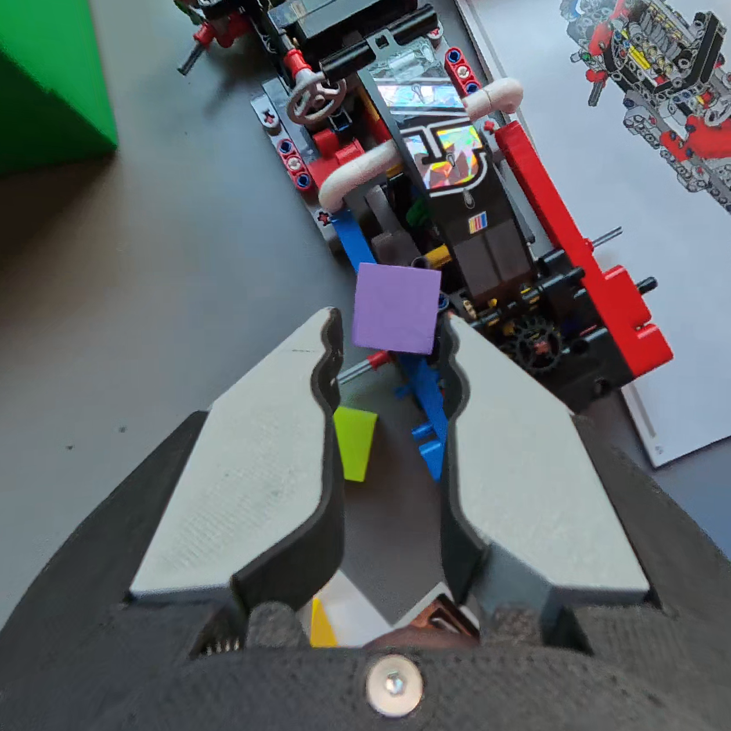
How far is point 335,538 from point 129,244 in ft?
0.65

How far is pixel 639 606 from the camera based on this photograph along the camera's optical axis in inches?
2.36

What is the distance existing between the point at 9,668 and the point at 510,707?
0.06 m

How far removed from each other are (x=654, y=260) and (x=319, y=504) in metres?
0.20

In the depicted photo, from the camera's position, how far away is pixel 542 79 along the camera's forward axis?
20.6cm

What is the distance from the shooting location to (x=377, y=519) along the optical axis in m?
0.21

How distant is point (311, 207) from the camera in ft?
0.67

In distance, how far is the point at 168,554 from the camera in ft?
0.23

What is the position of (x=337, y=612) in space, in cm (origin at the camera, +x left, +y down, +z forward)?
(1.2, 11.0, 21.0)

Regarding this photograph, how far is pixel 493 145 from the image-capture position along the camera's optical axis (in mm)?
196

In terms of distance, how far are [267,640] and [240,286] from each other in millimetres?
181

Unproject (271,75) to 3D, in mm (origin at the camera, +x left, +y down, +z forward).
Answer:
(43, -134, 219)

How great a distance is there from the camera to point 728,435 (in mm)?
203

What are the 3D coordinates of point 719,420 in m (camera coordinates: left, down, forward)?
(-0.159, 0.025, 0.201)

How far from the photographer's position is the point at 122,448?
8.64 inches

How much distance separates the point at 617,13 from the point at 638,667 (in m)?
0.26

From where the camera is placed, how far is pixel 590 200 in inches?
8.05
